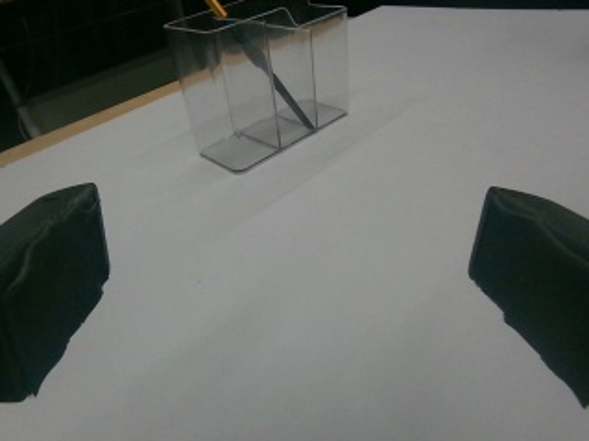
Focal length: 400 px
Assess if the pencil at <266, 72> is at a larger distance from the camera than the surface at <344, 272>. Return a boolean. True
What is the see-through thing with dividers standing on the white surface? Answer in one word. Organizer
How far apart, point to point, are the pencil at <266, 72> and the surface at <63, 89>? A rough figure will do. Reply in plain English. Approximately 161 cm.
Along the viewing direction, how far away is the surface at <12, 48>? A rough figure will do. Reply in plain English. Around 140 cm.
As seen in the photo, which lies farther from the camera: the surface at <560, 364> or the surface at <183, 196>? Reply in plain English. The surface at <183, 196> is further away.
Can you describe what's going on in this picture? A clear plastic holder with compartments stands on a white surface, with a slim dark item with an orange-yellow end leaning inside it. Two dark gripper fingers reach in from the left and right edges, with nothing between them. The area beyond the surface at the upper left is dark.
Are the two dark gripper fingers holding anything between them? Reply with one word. No
